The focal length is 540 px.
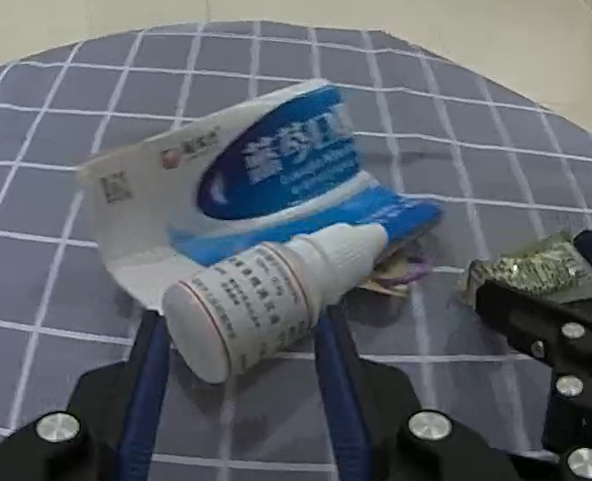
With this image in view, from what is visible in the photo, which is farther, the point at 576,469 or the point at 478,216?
the point at 478,216

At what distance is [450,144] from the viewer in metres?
0.257

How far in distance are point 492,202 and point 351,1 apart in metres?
1.944

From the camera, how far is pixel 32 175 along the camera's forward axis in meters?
0.207

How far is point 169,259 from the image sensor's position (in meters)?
0.180

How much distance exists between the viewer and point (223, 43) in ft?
0.917

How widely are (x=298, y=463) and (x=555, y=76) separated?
2074 mm

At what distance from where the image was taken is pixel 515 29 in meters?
2.033

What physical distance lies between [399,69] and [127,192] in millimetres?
184

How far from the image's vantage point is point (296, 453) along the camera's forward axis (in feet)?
0.513

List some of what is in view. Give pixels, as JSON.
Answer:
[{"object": "small white dropper bottle", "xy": [267, 301]}]

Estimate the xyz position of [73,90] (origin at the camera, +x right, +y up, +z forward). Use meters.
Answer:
(-0.109, 0.074, 0.242)

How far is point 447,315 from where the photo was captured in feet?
0.630

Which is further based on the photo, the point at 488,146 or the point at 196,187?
the point at 488,146

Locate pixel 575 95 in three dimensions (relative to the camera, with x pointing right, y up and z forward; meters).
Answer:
(1.066, 0.513, 1.769)

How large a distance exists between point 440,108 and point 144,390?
0.236m

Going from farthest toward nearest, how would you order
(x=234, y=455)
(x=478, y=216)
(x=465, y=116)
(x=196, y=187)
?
1. (x=465, y=116)
2. (x=478, y=216)
3. (x=196, y=187)
4. (x=234, y=455)

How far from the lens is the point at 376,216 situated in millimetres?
202
